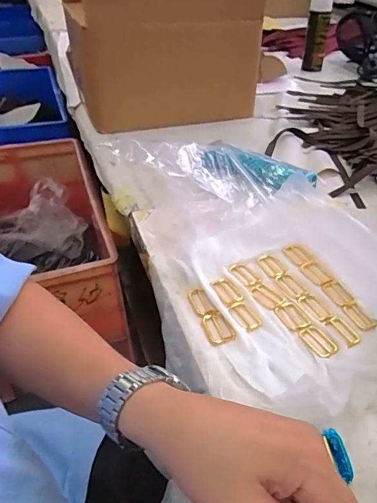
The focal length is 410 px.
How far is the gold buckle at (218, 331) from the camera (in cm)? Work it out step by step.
Edges: (208, 313), (225, 343)
True span ~ 4.1 cm
Span in the image = sqrt((225 - 208)**2 + (343 - 313)**2) = 34 px
Distance from the camera = focal length * true span / span in the image = 410 * 4.1 / 34 = 49.4 cm
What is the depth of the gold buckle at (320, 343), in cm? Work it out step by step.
Edges: (303, 327), (332, 356)
True span ~ 4.6 cm
Span in the image = sqrt((332 - 303)**2 + (356 - 327)**2) = 41 px
Distance from the camera = focal length * true span / span in the image = 410 * 4.6 / 41 = 46.0 cm
